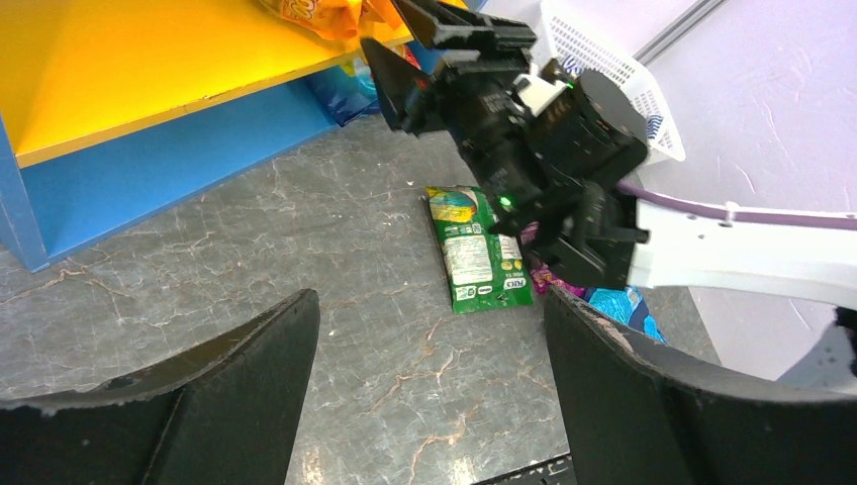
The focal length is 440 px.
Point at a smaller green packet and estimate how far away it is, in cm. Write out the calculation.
Position in the image: (486, 273)
Opposite edges: (466, 187), (494, 308)
Size in pixels = √((494 - 466)² + (308 - 187)²) = 124 px
True size ≈ 15.8 cm
Distance = focal length · true size / size in pixels = 440 · 15.8 / 124 = 56.1 cm
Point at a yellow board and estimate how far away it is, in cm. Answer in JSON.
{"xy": [114, 66], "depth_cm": 26.8}
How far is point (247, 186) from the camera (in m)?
0.437
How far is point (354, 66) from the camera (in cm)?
53.0
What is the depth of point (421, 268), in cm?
51.1
